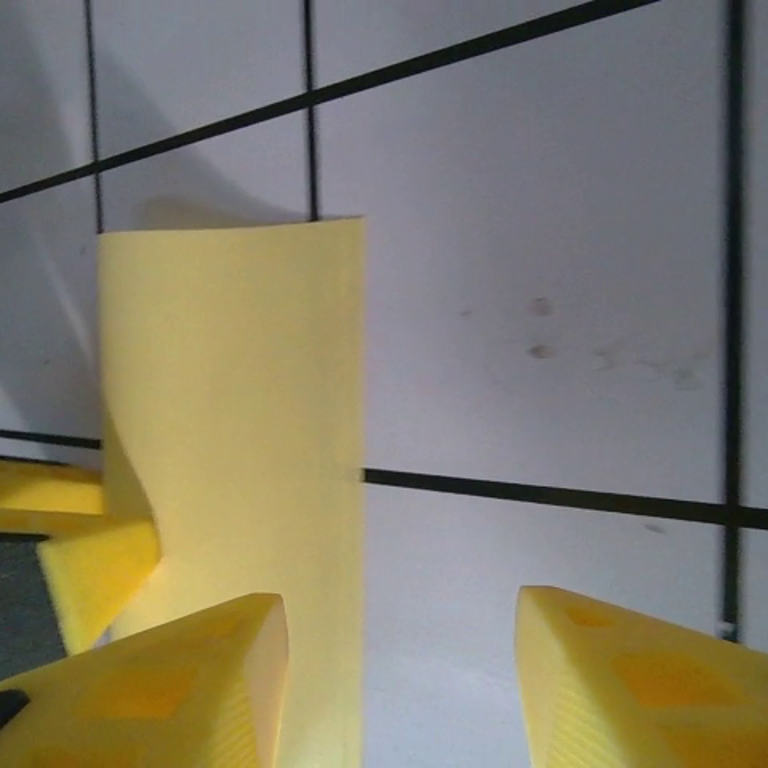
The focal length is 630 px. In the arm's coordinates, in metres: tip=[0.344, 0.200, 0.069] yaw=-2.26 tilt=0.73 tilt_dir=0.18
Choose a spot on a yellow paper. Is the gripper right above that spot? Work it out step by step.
Yellow paper: pixel (232, 327)
Where the gripper would land: (542, 538)
Gap right in the image: about -0.094 m
Gap up in the image: about 0.052 m
Image right, in the arm's axes = (cos(yaw), sin(yaw)) = (cos(-2.26), sin(-2.26)) = (-0.636, -0.772)
Image up, in the arm's axes = (-sin(yaw), cos(yaw)) = (0.772, -0.636)
Move = gap right * image right + gap up * image up = -0.094 * (-0.636, -0.772) + 0.052 * (0.772, -0.636) = (0.100, 0.039) m
New position = tip + move = (0.344, 0.200) + (0.100, 0.039) = (0.444, 0.239) m
Distance to move = sqrt(0.100^2 + 0.039^2) = 0.107 m
Lined up (within 0.02 m)? 0.107 >= 0.02, so no
